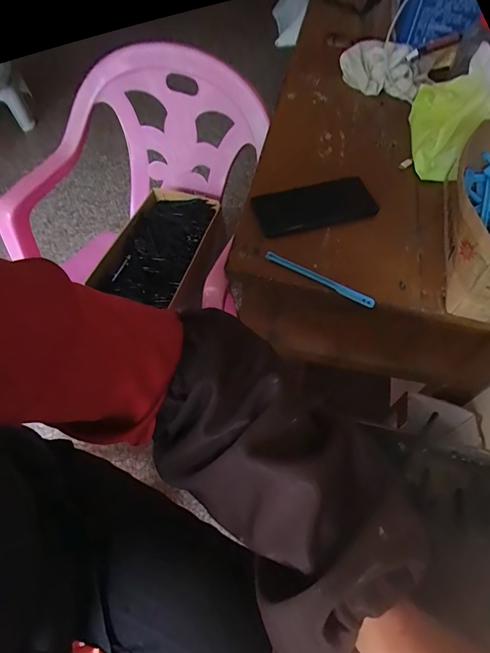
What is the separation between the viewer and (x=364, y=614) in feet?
0.631

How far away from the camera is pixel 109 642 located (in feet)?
1.263

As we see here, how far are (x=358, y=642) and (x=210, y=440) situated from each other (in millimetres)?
125

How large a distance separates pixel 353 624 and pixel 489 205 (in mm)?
502

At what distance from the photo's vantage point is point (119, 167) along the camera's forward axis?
4.721 feet

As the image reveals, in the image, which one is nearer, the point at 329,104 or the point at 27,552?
the point at 27,552

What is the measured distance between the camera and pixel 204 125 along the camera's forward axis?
0.694 meters

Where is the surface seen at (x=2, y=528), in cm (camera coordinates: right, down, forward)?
(-22.1, 18.5, 35.6)

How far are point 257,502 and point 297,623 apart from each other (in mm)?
59

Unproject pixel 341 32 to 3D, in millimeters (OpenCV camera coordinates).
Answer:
(200, -612, 810)

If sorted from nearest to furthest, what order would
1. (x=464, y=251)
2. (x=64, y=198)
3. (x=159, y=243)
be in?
(x=464, y=251), (x=159, y=243), (x=64, y=198)

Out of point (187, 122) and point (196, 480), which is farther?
point (187, 122)

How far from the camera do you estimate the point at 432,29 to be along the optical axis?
2.257 ft

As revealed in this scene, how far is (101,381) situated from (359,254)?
388mm

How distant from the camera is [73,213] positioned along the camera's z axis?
1.359 metres

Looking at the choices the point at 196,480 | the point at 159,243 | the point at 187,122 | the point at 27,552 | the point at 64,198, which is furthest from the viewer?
the point at 64,198

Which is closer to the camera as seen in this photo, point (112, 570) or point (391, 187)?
point (112, 570)

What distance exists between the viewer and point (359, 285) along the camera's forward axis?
0.516m

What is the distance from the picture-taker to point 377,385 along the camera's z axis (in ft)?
2.023

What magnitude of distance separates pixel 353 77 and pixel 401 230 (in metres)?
0.334

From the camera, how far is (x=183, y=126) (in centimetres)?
81.7

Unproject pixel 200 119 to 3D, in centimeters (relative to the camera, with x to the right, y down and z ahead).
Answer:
(-7.7, -36.4, 68.5)

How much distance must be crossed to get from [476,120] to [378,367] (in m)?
0.358
